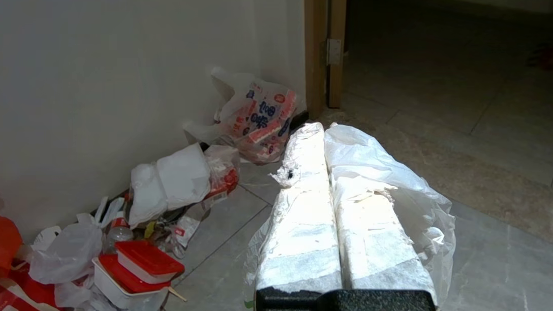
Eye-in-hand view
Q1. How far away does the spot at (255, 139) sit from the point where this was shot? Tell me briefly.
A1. That's 1.106 meters.

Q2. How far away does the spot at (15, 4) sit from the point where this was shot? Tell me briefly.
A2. That's 0.690 meters.

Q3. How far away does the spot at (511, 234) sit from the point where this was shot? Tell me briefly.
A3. That's 0.876 meters.

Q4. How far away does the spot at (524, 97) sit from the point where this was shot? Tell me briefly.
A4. That's 1.413 meters.

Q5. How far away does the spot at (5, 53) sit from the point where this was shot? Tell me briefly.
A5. That's 0.709 meters.

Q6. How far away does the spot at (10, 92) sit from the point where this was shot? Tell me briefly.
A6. That's 0.744 meters.

